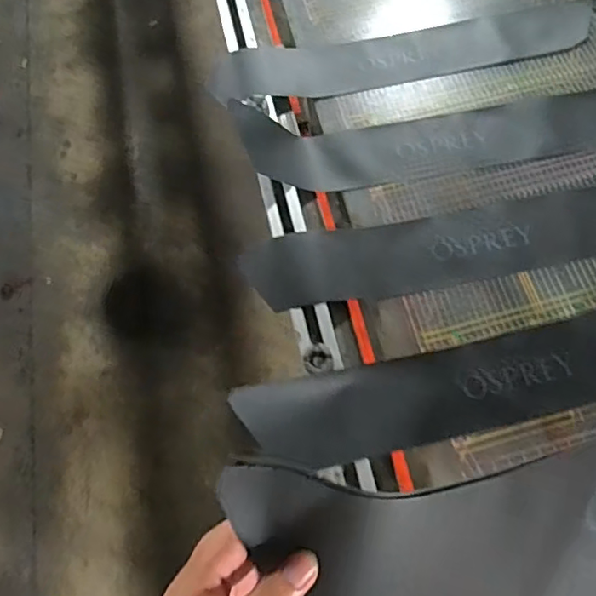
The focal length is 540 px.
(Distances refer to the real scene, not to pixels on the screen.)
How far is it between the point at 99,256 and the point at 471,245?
4.092 feet

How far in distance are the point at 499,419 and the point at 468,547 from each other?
38.6 centimetres

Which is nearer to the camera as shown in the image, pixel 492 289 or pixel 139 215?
pixel 492 289

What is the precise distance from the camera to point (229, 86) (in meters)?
0.926

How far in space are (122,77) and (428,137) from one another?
146.1 cm

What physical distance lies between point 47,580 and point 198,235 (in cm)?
95.0

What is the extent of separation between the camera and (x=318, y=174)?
2.699 ft

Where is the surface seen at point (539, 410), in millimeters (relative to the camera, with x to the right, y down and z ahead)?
(309, 144, 681)

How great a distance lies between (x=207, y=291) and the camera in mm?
1629

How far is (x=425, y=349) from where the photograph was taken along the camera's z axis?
0.723 metres

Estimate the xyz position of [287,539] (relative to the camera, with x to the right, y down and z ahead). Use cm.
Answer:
(-0.5, 13.5, 31.6)

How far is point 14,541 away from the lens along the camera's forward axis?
1.356 m

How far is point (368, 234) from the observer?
0.790 metres

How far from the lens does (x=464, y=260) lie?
2.486ft

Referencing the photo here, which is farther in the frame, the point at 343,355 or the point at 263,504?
the point at 343,355

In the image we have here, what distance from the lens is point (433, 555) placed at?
32.9 cm

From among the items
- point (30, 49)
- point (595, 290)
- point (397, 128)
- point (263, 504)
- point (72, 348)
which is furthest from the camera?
point (30, 49)

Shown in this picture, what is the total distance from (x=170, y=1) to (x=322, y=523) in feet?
7.309

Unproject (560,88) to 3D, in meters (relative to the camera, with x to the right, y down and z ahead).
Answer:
(0.439, -0.349, 0.846)

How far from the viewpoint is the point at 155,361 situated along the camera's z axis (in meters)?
1.564

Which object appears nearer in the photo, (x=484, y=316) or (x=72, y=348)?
(x=484, y=316)

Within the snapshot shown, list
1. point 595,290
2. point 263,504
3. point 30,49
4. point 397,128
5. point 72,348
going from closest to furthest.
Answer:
point 263,504, point 595,290, point 397,128, point 72,348, point 30,49

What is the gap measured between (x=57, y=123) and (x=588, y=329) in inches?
72.56
